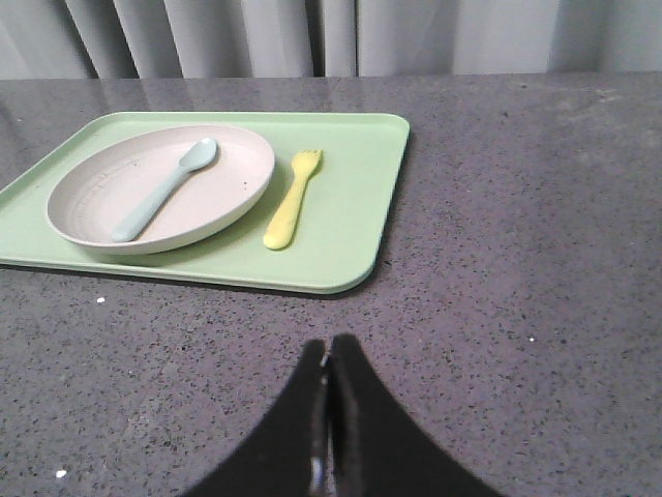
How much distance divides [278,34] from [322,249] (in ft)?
1.261

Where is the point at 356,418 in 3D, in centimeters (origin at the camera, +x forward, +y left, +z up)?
(7.9, -0.4, -2.8)

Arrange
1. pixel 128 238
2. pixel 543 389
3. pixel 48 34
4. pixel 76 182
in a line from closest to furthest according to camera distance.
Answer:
1. pixel 543 389
2. pixel 128 238
3. pixel 76 182
4. pixel 48 34

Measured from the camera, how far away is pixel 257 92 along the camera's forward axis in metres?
0.653

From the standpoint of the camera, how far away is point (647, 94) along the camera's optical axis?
1.753 ft

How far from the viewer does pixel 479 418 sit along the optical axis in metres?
0.269

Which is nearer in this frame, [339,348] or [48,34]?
[339,348]

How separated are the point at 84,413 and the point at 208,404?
0.241 feet

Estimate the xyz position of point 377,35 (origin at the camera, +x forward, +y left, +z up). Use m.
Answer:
(0.630, -0.060, 0.247)

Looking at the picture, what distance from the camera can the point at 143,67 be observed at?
756 millimetres

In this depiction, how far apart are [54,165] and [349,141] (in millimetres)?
312

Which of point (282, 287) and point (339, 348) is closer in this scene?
point (339, 348)

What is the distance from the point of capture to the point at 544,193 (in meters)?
0.419

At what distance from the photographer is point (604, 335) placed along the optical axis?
30.2 centimetres

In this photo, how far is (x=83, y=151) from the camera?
0.565 m

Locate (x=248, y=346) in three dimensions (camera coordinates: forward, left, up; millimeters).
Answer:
(325, 50, -70)

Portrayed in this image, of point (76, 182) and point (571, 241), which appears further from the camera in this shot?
point (76, 182)

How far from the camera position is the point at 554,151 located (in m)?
0.468

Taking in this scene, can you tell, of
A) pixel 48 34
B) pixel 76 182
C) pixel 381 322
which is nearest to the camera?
pixel 381 322

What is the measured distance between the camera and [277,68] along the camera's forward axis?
0.689m

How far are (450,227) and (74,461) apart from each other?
291 mm

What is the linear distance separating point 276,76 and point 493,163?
35.3 cm

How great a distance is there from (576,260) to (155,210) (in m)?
0.333
